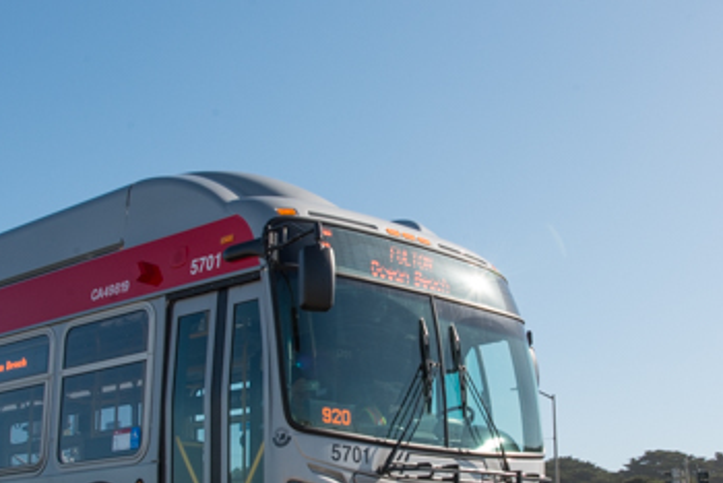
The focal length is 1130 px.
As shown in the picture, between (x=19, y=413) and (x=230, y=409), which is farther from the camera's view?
(x=19, y=413)

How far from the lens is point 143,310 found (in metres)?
8.83

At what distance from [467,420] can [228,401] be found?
6.02 feet

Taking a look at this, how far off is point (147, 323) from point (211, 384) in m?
1.02

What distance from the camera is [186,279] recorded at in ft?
28.1

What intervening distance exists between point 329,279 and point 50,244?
372 cm

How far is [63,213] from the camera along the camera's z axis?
33.8 feet

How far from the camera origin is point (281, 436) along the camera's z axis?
743cm

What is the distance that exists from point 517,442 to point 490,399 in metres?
0.43

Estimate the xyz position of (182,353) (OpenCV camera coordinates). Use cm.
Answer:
(-132, 84, 836)

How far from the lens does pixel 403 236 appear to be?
29.2 feet

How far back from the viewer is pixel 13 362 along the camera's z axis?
996 cm

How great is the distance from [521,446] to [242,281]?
8.62 feet

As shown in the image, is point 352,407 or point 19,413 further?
point 19,413

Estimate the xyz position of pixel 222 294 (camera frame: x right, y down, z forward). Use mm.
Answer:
(-1014, 391, 8253)

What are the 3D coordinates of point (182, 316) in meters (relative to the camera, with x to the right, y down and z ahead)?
(-1.34, 0.57, 8.49)

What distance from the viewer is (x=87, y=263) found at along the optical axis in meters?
9.65

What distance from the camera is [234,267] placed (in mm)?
8204

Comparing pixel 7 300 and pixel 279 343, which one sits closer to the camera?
pixel 279 343

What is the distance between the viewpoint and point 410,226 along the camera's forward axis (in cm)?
936

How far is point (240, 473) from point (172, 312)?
1.55m
